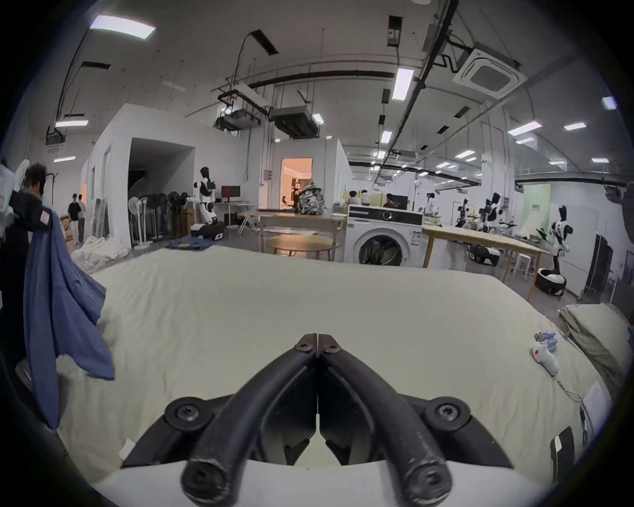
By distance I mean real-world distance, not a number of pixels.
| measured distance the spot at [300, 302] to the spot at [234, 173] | 247.6 inches |
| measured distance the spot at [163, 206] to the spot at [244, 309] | 195.8 inches |
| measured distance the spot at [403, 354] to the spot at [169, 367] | 19.4 inches |
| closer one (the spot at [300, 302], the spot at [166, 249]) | the spot at [300, 302] |
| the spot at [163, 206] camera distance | 141.9 inches |
